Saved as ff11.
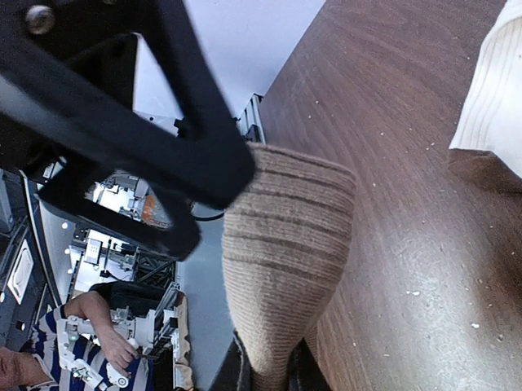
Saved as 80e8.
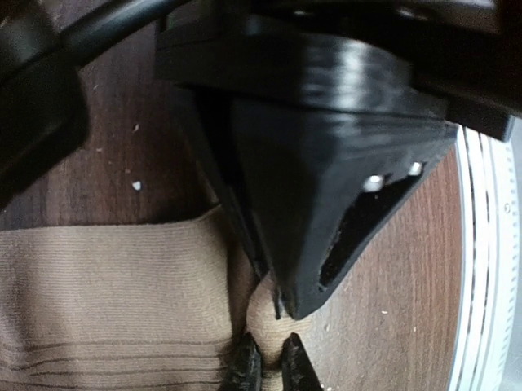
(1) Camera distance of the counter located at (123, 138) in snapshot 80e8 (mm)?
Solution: 92 millimetres
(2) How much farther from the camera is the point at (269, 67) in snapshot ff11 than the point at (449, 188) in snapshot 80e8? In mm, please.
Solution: 406 millimetres
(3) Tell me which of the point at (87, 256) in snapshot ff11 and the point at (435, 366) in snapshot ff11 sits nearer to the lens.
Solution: the point at (435, 366) in snapshot ff11
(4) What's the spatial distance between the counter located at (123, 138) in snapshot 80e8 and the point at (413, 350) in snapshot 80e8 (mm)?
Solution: 192 millimetres
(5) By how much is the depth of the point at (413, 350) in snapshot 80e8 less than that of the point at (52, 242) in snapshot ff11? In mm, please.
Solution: 2841 millimetres
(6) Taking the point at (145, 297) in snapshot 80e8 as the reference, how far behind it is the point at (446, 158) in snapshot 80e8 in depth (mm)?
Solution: 69 millimetres
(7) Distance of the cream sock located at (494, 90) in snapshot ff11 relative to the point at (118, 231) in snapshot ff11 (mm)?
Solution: 238 millimetres
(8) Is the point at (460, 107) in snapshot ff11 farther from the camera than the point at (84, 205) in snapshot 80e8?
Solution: yes
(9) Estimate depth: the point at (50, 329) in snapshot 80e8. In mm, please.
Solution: 75 millimetres
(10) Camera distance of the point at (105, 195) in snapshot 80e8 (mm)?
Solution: 88 millimetres
